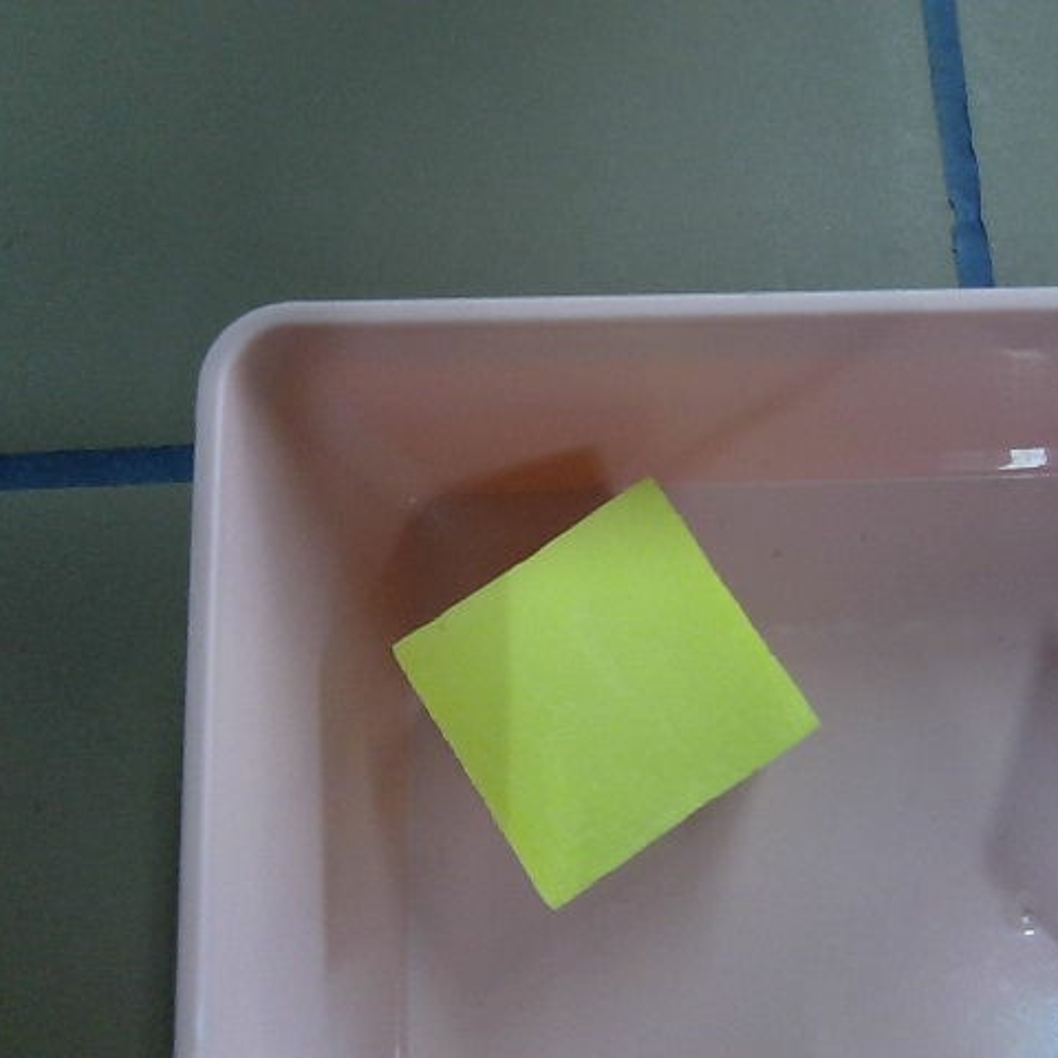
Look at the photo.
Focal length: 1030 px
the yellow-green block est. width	0.063 metres
